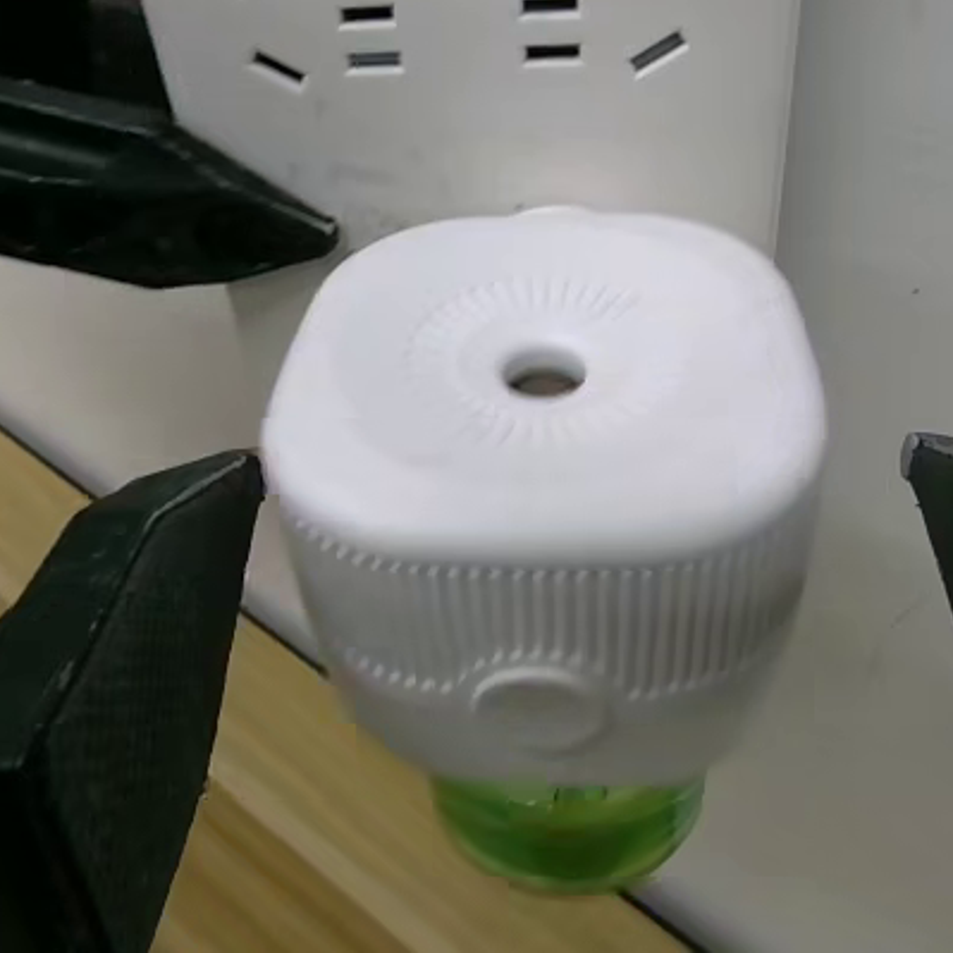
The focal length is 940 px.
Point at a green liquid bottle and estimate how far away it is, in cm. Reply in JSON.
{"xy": [569, 827], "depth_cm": 11.9}
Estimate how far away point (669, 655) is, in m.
0.085
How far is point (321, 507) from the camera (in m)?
0.085
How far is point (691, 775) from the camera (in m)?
0.099
